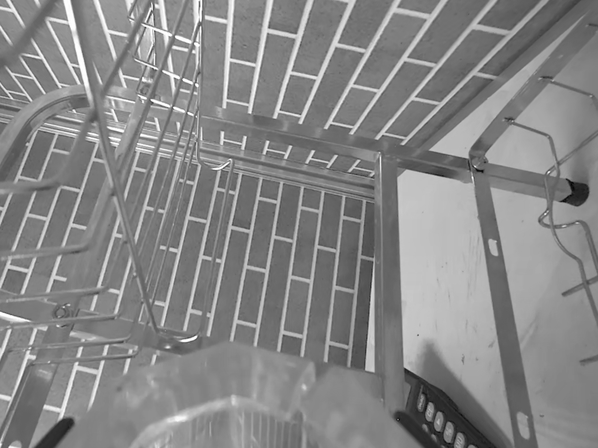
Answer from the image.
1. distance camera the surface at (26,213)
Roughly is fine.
630 millimeters
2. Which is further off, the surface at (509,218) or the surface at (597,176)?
the surface at (509,218)
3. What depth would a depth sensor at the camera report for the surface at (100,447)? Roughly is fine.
71 millimeters
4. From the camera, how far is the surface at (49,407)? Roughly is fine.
563 millimeters
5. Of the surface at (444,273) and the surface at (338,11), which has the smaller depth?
the surface at (338,11)
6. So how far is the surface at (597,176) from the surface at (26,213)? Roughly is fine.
767 millimeters
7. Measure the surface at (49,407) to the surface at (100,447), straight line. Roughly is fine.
651 millimeters
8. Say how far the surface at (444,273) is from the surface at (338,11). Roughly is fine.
295 millimeters
